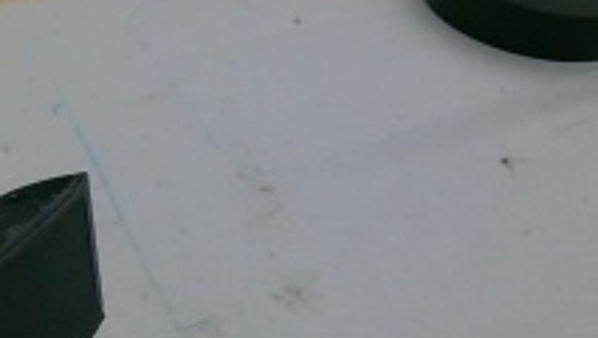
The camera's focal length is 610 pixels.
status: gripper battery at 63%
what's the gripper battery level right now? The gripper battery is at 63%.
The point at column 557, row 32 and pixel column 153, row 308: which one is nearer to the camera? Should be pixel column 153, row 308.
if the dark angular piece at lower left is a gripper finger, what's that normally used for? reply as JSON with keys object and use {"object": "gripper finger", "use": "grasping and holding objects"}
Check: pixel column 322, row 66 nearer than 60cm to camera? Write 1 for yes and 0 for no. 1
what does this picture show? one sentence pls It shows a scuffed, whitish surface with dark objects cut off at the lower left and upper right edges of the frame.
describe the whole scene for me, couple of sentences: A close, slightly blurry view of a pale, off-white surface with small dark specks, brownish smudges and a thin bluish line on it. A dark angular piece comes in at the lower left, and a dark object with a rounded edge is partly visible at the top right.
